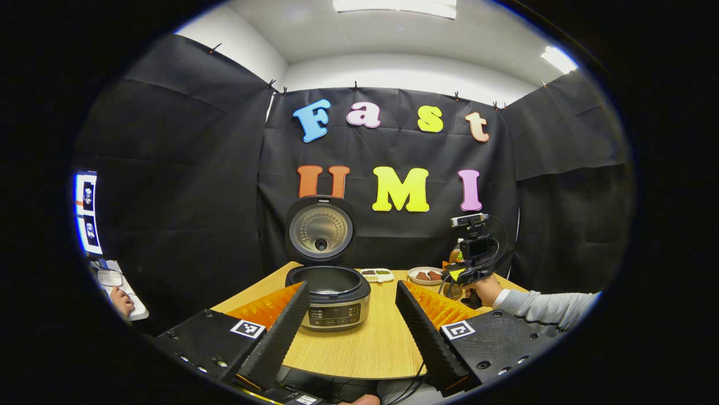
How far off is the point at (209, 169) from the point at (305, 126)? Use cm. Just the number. 67.7
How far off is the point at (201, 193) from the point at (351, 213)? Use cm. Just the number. 78.0
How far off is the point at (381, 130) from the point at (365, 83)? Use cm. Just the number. 56.1
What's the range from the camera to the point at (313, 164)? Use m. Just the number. 1.061
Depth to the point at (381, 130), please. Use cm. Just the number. 107.2
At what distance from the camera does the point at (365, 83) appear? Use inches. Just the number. 46.0
